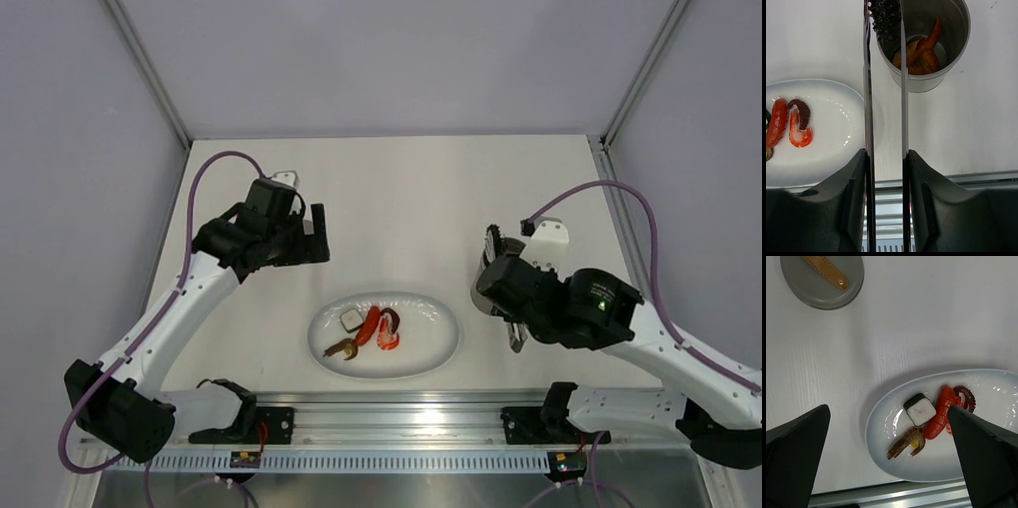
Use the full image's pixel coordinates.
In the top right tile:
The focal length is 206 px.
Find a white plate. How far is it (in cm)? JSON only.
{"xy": [836, 152], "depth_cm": 39.5}
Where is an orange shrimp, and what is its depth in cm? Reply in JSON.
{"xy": [799, 135], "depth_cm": 39.2}
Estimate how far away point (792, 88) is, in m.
0.382
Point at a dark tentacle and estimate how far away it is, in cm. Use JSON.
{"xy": [801, 110], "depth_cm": 38.4}
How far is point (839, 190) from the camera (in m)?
0.079
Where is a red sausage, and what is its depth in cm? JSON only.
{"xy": [775, 128], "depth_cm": 38.1}
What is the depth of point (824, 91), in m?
0.381
